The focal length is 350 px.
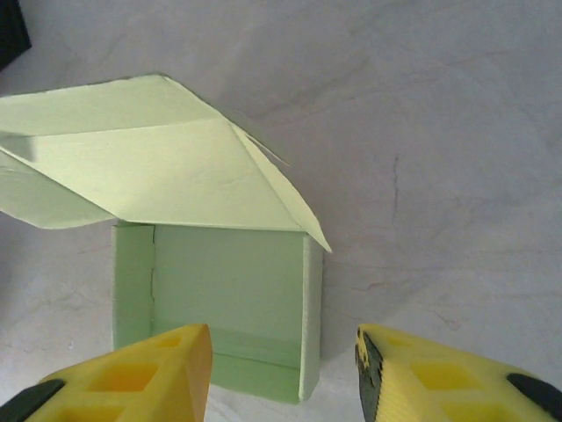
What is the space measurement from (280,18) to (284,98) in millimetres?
58

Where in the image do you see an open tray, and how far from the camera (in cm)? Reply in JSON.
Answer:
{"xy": [228, 281], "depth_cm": 26.8}

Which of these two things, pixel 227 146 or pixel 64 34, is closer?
pixel 227 146

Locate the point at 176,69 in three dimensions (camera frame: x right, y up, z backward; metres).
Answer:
(-0.083, 0.117, -0.283)

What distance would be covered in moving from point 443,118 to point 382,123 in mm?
37

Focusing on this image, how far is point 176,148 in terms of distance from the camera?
148 millimetres

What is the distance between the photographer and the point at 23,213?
0.699 feet

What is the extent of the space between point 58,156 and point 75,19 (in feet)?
0.75

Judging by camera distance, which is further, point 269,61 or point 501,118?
point 269,61

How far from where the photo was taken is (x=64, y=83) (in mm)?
329

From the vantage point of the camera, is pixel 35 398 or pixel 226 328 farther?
pixel 226 328

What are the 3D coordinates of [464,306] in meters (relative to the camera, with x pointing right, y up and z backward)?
(0.115, -0.058, -0.210)

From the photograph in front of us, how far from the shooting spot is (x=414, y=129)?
219 mm

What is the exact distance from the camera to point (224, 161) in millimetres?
152

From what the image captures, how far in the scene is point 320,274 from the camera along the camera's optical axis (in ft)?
0.76

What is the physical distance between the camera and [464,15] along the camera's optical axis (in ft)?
0.68

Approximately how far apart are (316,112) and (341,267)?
4.28 inches

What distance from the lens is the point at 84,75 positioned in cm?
31.9
